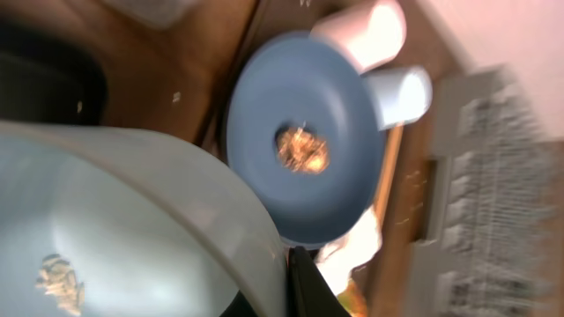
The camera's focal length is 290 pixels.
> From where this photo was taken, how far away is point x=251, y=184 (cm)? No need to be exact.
28 centimeters
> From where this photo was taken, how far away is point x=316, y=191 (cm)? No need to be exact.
33 centimeters
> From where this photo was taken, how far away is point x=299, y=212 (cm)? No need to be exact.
31 centimeters
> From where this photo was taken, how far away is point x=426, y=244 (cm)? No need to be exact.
46 centimeters
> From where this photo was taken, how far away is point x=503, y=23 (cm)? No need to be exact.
51 centimeters
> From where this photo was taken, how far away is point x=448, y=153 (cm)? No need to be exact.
48 centimeters
